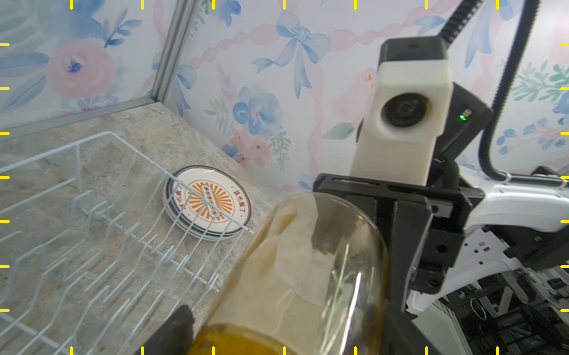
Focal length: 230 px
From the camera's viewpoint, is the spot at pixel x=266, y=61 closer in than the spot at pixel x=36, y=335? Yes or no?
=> No.
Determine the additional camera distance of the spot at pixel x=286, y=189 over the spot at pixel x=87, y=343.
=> About 0.519 m.
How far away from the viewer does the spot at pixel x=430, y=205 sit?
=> About 0.138 m.
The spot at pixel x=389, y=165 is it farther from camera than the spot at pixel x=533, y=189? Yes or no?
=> No.
